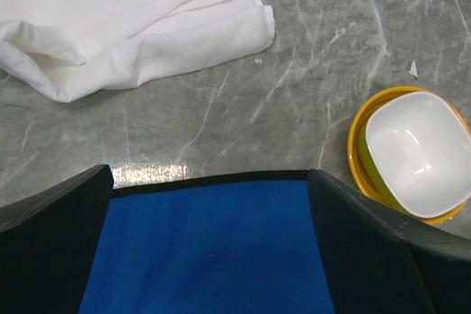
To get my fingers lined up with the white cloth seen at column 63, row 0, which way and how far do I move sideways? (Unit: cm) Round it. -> 15 to the left
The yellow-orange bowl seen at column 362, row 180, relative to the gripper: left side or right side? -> right
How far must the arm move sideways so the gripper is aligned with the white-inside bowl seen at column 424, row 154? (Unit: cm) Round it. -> 20 to the right
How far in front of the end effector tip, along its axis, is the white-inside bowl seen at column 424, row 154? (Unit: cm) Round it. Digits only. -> 12
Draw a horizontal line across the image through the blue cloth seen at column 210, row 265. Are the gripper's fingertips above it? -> yes
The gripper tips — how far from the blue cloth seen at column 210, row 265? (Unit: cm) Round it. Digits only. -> 20
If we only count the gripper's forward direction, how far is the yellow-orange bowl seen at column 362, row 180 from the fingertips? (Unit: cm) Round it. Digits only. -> 9
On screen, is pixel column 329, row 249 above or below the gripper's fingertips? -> below
